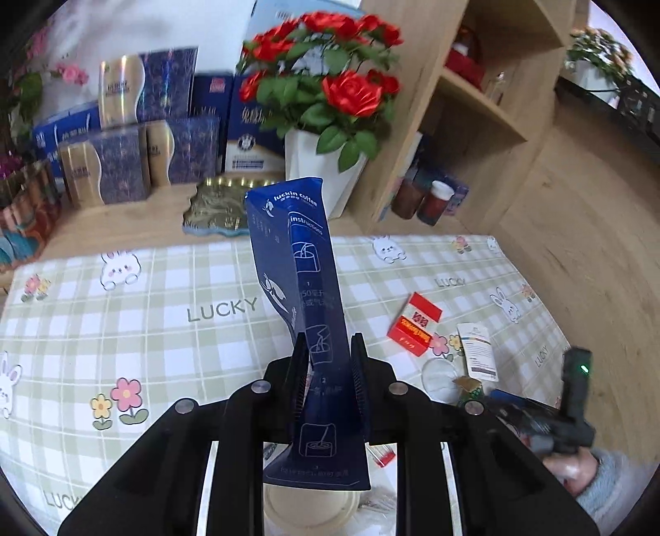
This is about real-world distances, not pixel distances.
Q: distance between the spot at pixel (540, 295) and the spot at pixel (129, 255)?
~40.1 in.
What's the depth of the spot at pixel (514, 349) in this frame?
~14.8 in.
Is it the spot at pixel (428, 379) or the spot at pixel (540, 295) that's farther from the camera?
The spot at pixel (540, 295).
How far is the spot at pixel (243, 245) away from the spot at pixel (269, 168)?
~13.3 in.
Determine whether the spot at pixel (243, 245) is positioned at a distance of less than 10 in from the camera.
Nope.
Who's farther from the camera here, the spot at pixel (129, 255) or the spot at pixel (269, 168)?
The spot at pixel (269, 168).
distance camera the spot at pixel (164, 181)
~18.7 in.
